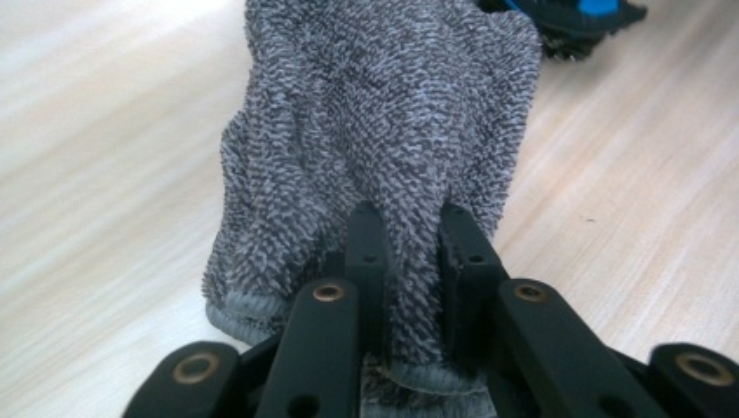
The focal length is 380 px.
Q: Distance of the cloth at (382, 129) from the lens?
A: Roughly 0.083 metres.
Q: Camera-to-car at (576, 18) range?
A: Roughly 0.150 metres.
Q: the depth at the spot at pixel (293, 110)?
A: Roughly 0.089 metres.
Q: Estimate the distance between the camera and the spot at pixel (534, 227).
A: Roughly 0.155 metres.
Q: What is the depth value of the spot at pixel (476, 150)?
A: Roughly 0.094 metres.
